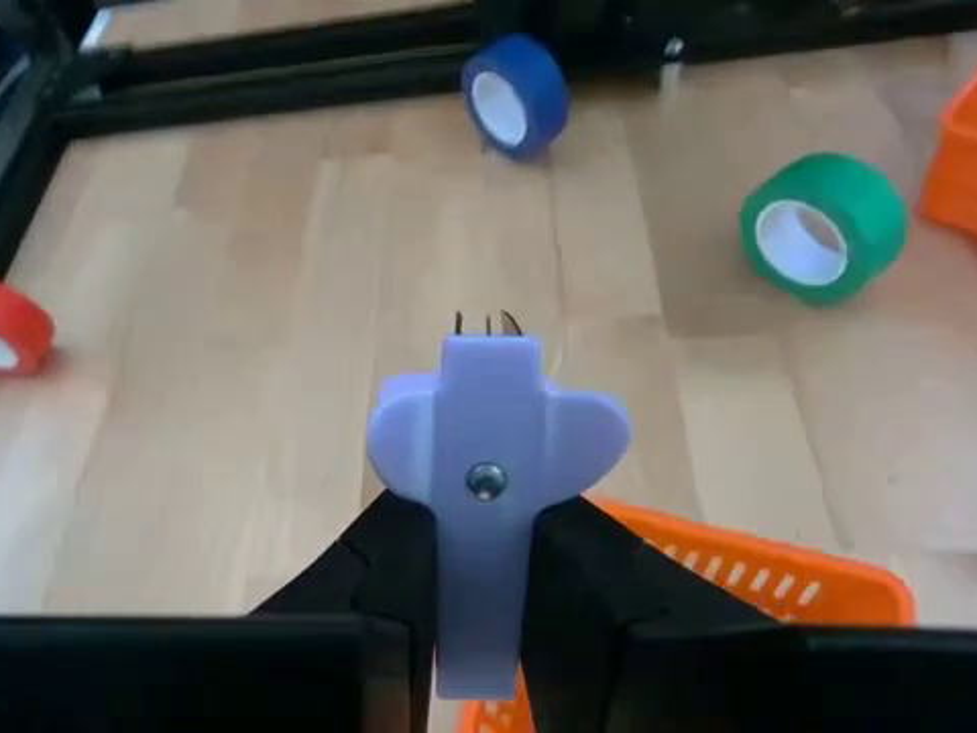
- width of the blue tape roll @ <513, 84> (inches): 2.2
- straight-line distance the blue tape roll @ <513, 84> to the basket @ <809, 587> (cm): 27.3
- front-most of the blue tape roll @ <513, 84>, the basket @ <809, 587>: basket
